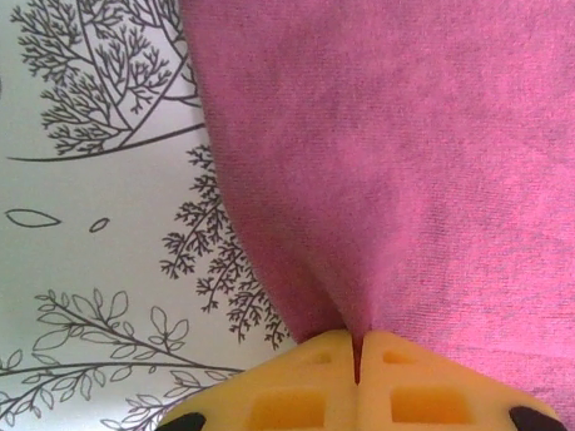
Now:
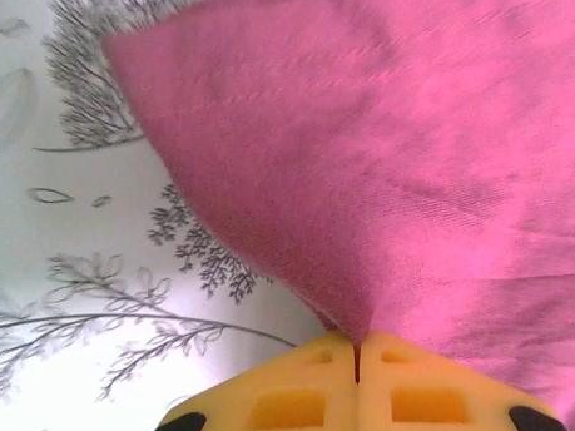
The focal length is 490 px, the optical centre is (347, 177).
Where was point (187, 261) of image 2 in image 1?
[211, 298]
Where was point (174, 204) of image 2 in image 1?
[194, 228]
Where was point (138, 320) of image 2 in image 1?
[151, 369]
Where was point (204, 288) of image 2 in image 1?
[234, 331]
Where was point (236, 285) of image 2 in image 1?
[273, 326]
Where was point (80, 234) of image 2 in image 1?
[75, 267]
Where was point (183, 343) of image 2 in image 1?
hidden
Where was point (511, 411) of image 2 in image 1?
on the gripper
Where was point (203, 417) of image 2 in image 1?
on the gripper
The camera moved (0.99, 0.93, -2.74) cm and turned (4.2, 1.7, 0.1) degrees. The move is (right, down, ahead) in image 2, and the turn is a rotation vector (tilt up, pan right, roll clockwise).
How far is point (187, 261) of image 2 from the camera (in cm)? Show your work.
Same point in image 1: (211, 298)
Lens distortion: small
With the camera's turn undone = (211, 298) rotated by (-4.2, -1.7, -0.1) degrees = (192, 338)
Parallax in y = 338 - 261 = 77 px
Pixels from centre = 338 - 177 = 161 px
Depth = (focal length * move down - pixels from centre * move ahead) / parallax = (490 * 0.93 - 161 * (-2.74)) / 77 = (455.7 - (-441.14)) / 77 = 896.84 / 77 = 11.6 cm
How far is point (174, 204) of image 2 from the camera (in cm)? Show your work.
Same point in image 1: (194, 228)
Lens distortion: small
With the camera's turn undone = (194, 228) rotated by (-4.2, -1.7, -0.1) degrees = (176, 266)
Parallax in y = 266 - 204 = 62 px
Pixels from centre = 266 - 177 = 89 px
Depth = (focal length * move down - pixels from centre * move ahead) / parallax = (490 * 0.93 - 89 * (-2.74)) / 62 = (455.7 - (-243.86)) / 62 = 699.56 / 62 = 11.3 cm
